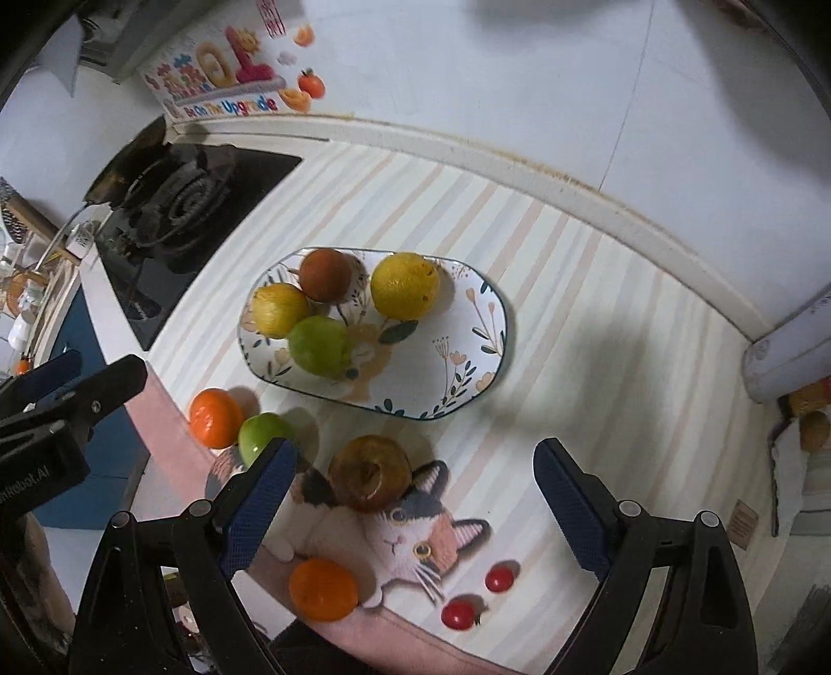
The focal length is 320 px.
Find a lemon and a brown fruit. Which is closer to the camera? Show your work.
Lemon: at (405, 280), depth ≈ 26.1 cm
Brown fruit: at (370, 474), depth ≈ 22.5 cm
Depths: 22.5 < 26.1
Closer to the camera: brown fruit
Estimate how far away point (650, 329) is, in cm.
28.0
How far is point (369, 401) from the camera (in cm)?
27.5
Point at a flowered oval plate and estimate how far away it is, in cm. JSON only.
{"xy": [422, 368], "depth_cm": 29.3}
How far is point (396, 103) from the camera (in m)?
0.33
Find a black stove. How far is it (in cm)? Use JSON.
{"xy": [188, 200], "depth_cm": 44.2}
